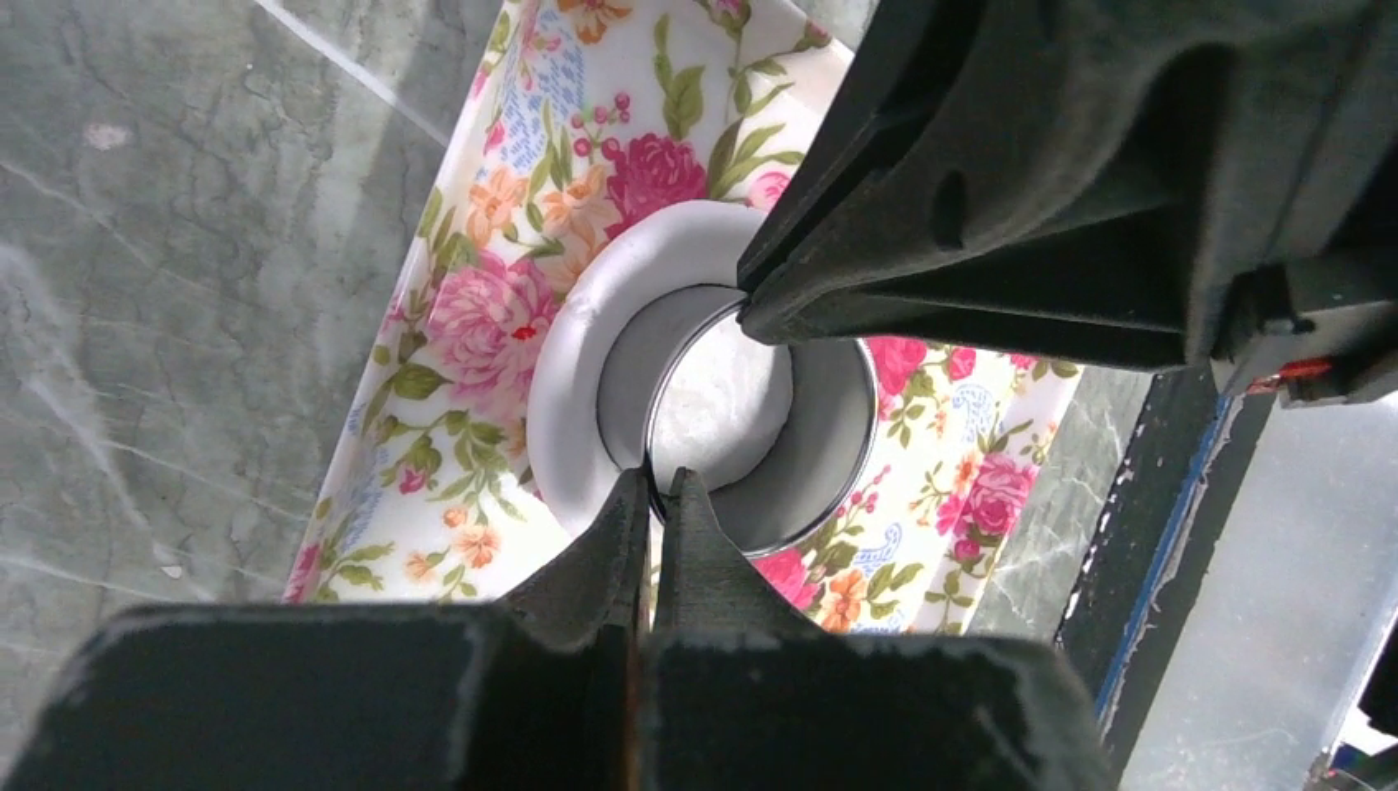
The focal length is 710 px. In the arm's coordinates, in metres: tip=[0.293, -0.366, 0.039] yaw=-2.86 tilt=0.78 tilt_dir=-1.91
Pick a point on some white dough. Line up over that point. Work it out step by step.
White dough: at (726, 399)
Going straight down, the gripper lands at: (609, 439)
Gap right in the image: about 0.026 m
Gap up in the image: about 0.010 m
Image right, in the arm's axes = (cos(yaw), sin(yaw)) = (cos(-2.86), sin(-2.86)) = (-0.961, -0.278)
Image up, in the arm's axes = (-sin(yaw), cos(yaw)) = (0.278, -0.961)
Move = gap right * image right + gap up * image up = 0.026 * (-0.961, -0.278) + 0.010 * (0.278, -0.961) = (-0.022, -0.017) m
Goal = tip + move = (0.293, -0.366) + (-0.022, -0.017) = (0.271, -0.383) m
Length of the move = sqrt((-0.022)^2 + (-0.017)^2) = 0.028 m
Lined up before moving (within 0.02 m)? 0.028 >= 0.02, so no
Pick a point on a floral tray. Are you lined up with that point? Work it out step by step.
Floral tray: at (648, 106)
Going straight down, the gripper lands at: (609, 439)
Gap right in the image: about 0.009 m
Gap up in the image: about 0.077 m
Image right, in the arm's axes = (cos(yaw), sin(yaw)) = (cos(-2.86), sin(-2.86)) = (-0.961, -0.278)
Image up, in the arm's axes = (-sin(yaw), cos(yaw)) = (0.278, -0.961)
Move = gap right * image right + gap up * image up = 0.009 * (-0.961, -0.278) + 0.077 * (0.278, -0.961) = (0.013, -0.076) m
Goal = tip + move = (0.293, -0.366) + (0.013, -0.076) = (0.306, -0.442) m
Length of the move = sqrt(0.013^2 + (-0.076)^2) = 0.077 m
Lined up (within 0.02 m)? 0.077 >= 0.02, so no
